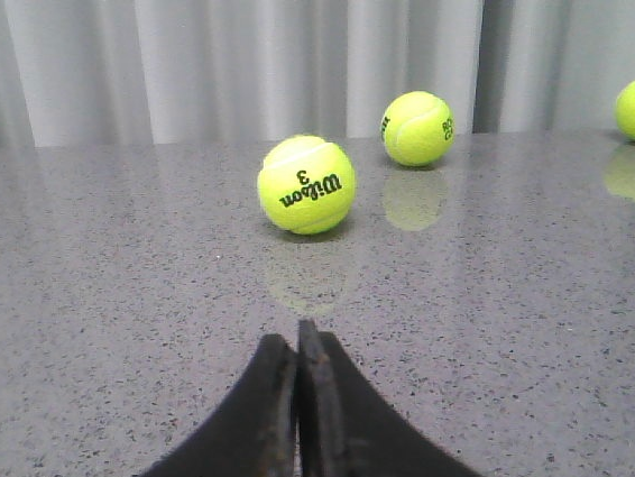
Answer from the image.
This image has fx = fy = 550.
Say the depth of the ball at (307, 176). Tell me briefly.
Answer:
The estimated depth of the ball at (307, 176) from the camera is 0.352 m.
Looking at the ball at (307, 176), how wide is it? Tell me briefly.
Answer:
The ball at (307, 176) is approximately 0.065 m in width.
